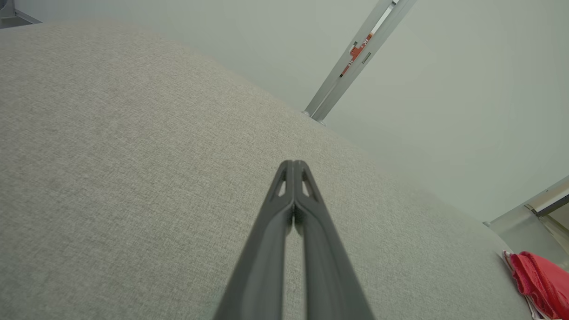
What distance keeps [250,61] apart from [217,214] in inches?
24.88

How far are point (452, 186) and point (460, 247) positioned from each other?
0.674 metres

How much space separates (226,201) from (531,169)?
118.7 centimetres

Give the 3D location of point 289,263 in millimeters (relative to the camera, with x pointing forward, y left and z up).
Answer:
(205, -5, -92)

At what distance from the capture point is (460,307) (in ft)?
0.904

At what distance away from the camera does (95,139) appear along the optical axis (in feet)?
0.632

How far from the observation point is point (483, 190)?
915 millimetres

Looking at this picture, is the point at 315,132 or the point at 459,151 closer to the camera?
the point at 315,132

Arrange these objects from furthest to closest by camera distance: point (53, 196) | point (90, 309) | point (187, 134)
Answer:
point (187, 134) > point (53, 196) > point (90, 309)

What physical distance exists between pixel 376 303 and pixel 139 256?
8.41 inches

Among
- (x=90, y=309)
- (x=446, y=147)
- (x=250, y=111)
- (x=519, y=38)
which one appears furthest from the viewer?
(x=446, y=147)

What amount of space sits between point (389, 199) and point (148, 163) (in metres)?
0.343

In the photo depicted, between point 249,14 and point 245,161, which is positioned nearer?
point 245,161

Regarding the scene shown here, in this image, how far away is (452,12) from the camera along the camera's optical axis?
57.6cm

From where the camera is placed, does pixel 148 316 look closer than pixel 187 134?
Yes

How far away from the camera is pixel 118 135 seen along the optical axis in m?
0.206

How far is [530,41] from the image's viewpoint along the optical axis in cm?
58.6

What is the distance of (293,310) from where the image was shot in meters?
0.180

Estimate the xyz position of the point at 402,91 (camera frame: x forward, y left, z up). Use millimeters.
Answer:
(718, -382, 221)

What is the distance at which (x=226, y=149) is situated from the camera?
0.259 metres

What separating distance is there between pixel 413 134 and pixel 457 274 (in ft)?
1.941

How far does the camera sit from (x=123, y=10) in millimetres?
657

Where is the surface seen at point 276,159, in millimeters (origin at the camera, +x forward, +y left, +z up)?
(290, 9, 1)
